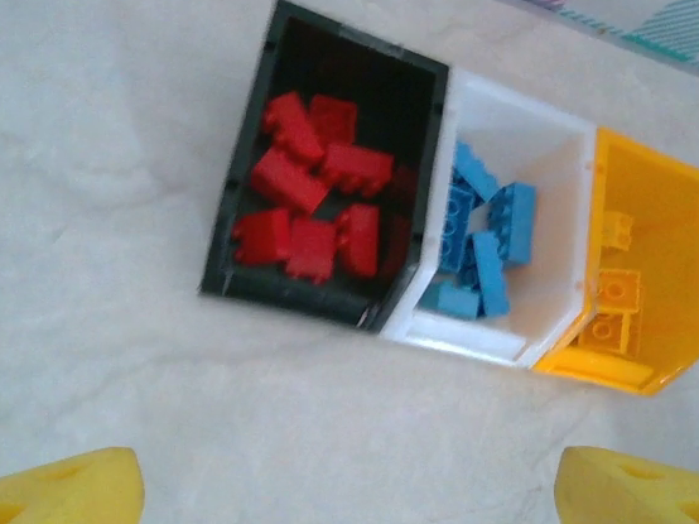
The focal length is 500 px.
If held right in front of the wrist camera, which would block more of the view, the red lego seen at column 358, row 221 or the black rectangular plastic bin seen at column 311, row 53?
=> the black rectangular plastic bin
When resizing the outline of the black rectangular plastic bin seen at column 311, row 53 to match the red lego seen at column 358, row 221, would a scale factor above 1 be an error?
=> yes
When carrying the white plastic bin seen at column 526, row 142 past obstacles, does the arm need less clearance than with the red studded plastic brick seen at column 278, row 177?
=> no
